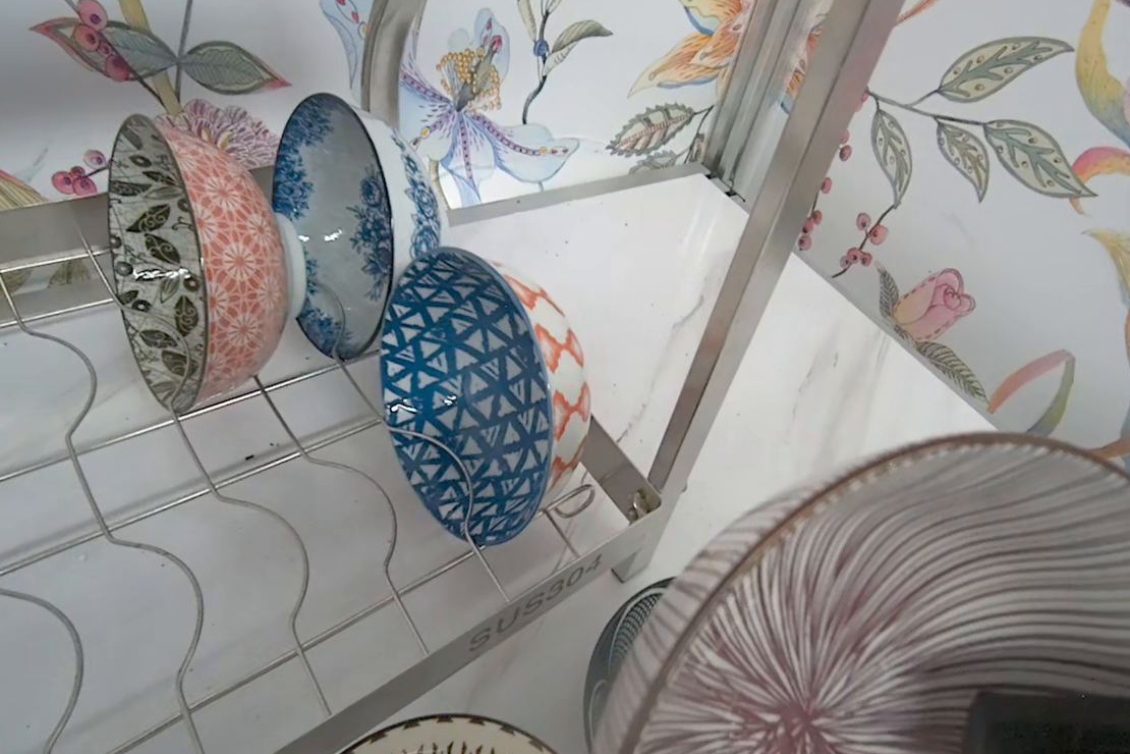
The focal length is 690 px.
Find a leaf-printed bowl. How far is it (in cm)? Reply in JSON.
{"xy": [214, 270], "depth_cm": 26.2}
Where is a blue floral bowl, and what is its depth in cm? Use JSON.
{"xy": [464, 380], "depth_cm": 28.7}
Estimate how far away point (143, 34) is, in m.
0.373
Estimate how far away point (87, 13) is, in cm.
35.2
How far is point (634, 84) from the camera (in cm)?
60.6
